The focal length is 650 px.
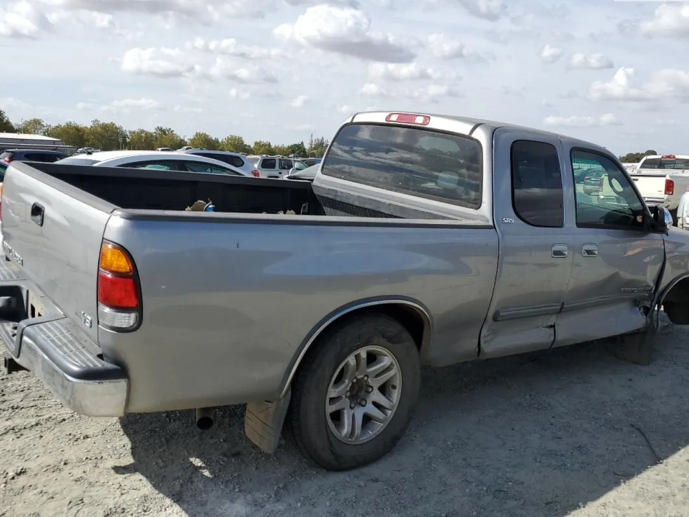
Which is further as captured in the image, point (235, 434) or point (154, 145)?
point (154, 145)

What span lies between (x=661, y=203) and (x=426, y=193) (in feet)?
44.9

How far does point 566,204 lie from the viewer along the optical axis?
174 inches

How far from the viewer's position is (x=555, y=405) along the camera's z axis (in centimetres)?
462

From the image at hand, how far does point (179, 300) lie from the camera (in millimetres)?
2672

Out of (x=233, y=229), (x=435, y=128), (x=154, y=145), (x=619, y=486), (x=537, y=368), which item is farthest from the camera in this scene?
(x=154, y=145)

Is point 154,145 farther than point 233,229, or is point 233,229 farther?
point 154,145

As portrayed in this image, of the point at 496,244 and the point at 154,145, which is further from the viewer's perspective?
the point at 154,145

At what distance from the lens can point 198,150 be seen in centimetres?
2286

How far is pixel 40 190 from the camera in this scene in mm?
3426

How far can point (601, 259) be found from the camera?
4629 millimetres

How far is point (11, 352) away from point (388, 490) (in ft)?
6.59

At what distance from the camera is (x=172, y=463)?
11.4ft

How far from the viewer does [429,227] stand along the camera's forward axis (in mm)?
3562

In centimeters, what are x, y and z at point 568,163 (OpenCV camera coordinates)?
(157, -66, 455)

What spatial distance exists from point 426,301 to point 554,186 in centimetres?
148

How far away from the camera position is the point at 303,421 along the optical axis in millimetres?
3229

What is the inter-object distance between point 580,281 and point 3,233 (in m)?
3.88

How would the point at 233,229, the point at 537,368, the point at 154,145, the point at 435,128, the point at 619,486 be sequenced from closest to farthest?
1. the point at 233,229
2. the point at 619,486
3. the point at 435,128
4. the point at 537,368
5. the point at 154,145

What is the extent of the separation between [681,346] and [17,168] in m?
5.97

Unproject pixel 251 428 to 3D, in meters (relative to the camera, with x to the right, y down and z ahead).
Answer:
(-0.47, 0.87, 3.29)

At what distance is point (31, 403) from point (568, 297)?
11.8 feet

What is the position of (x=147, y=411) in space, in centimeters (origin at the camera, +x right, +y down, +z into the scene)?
(-85, 66, 279)
